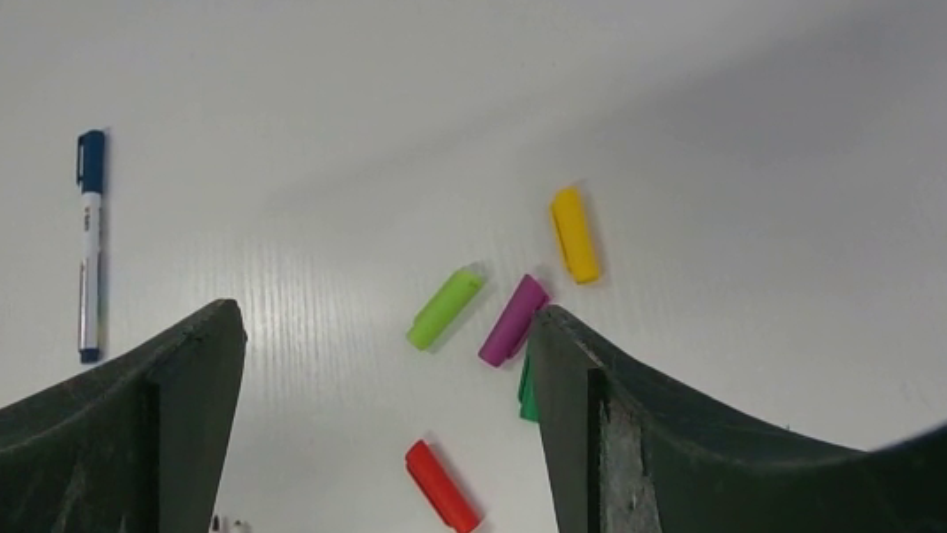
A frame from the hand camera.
> Image-frame direction for moving the blue-capped pen @ (89, 243) into line with the gripper: left or right?
right
> Tell me the move, in the camera's own directions (left/right, up/down, forward/back), that brings the blue-capped pen @ (89, 243) to where the loose pen caps @ (446, 307) is. Use centimetres. No need to be exact. Use signs: + is right and down and forward.
+20, +3, -9
